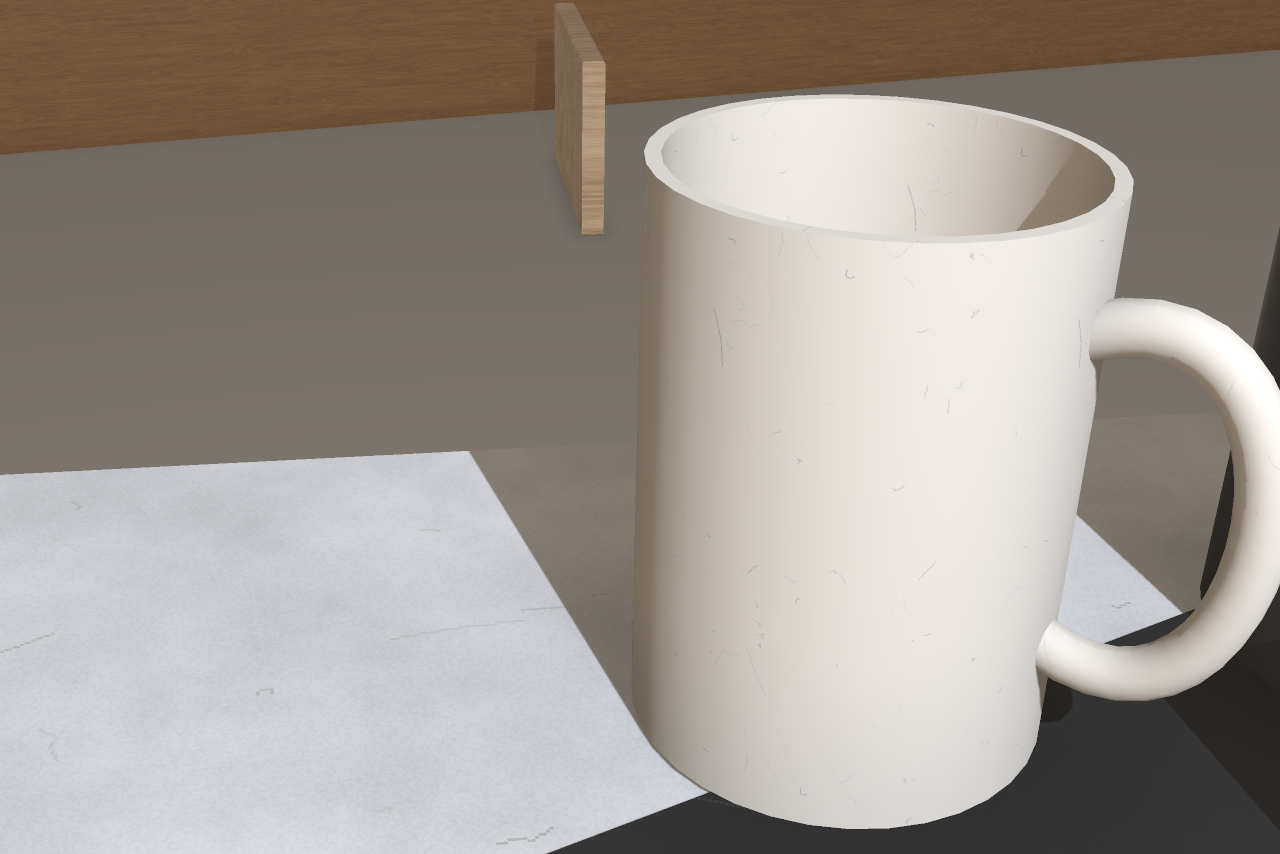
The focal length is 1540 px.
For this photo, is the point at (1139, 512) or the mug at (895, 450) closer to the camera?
The mug at (895, 450)
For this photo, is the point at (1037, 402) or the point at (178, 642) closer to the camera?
The point at (1037, 402)
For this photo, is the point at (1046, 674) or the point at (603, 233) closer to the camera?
The point at (1046, 674)
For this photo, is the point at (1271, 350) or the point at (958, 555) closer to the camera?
The point at (958, 555)
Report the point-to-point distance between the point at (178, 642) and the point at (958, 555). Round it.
17 cm
